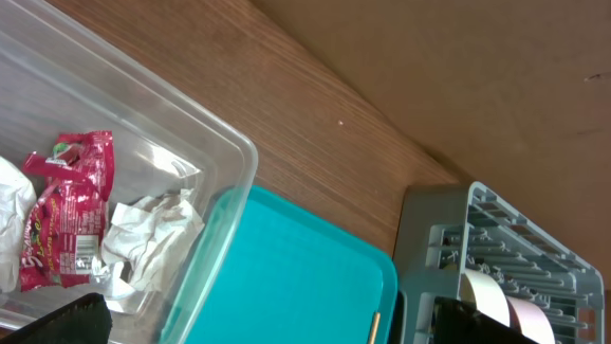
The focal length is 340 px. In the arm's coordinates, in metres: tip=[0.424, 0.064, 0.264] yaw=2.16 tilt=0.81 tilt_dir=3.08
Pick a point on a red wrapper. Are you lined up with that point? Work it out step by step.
Red wrapper: pixel (65, 231)
Spot straight below the gripper: (122, 264)
Gap right in the picture ≈ -0.046 m
Gap up in the picture ≈ 0.027 m
Picture right, in the arm's axes = (cos(yaw), sin(yaw)) = (cos(2.16), sin(2.16)) = (-0.556, 0.831)
Picture up, in the arm's axes = (-sin(yaw), cos(yaw)) = (-0.831, -0.556)
Move = gap right * picture right + gap up * picture up = -0.046 * (-0.556, 0.831) + 0.027 * (-0.831, -0.556) = (0.003, -0.053) m
Goal = tip + move = (0.424, 0.064) + (0.003, -0.053) = (0.427, 0.011) m
Distance to move = sqrt(0.003^2 + (-0.053)^2) = 0.053 m
Lined up (within 0.02 m)? 0.053 >= 0.02, so no
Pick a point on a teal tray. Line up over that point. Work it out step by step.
Teal tray: pixel (304, 285)
Spot straight below the gripper: (122, 264)
Gap right in the picture ≈ 0.216 m
Gap up in the picture ≈ -0.033 m
Picture right, in the arm's axes = (cos(yaw), sin(yaw)) = (cos(2.16), sin(2.16)) = (-0.556, 0.831)
Picture up, in the arm's axes = (-sin(yaw), cos(yaw)) = (-0.831, -0.556)
Move = gap right * picture right + gap up * picture up = 0.216 * (-0.556, 0.831) + (-0.033) * (-0.831, -0.556) = (-0.093, 0.198) m
Goal = tip + move = (0.424, 0.064) + (-0.093, 0.198) = (0.331, 0.262) m
Distance to move = sqrt((-0.093)^2 + 0.198^2) = 0.219 m
Lined up already (within 0.02 m)? 0.219 >= 0.02, so no
